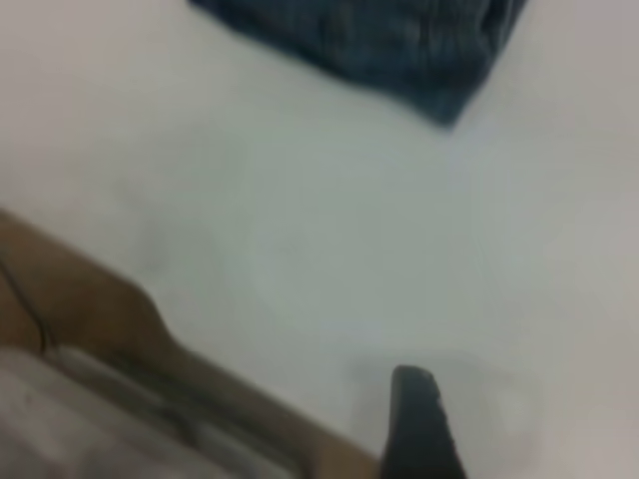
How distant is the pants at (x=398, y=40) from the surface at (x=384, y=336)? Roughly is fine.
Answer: ~9 in
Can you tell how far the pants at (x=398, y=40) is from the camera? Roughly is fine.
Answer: ~19 in
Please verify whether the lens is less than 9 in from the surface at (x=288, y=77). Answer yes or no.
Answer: no
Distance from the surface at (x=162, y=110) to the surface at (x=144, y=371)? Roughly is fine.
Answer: ~8 in
